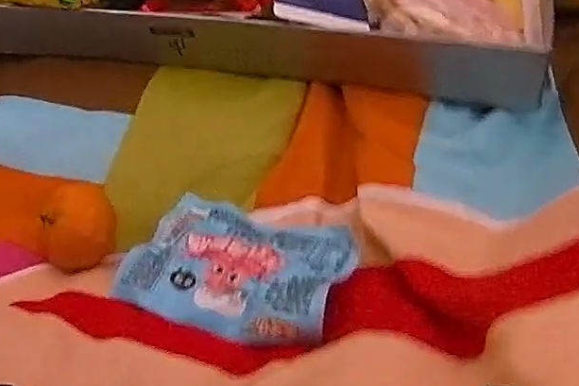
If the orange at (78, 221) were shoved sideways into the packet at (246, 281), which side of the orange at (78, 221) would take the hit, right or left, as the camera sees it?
Right.
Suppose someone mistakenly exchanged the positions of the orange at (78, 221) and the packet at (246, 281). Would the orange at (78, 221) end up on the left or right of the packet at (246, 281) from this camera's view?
Right.
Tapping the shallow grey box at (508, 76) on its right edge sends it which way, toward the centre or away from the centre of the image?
Toward the centre.
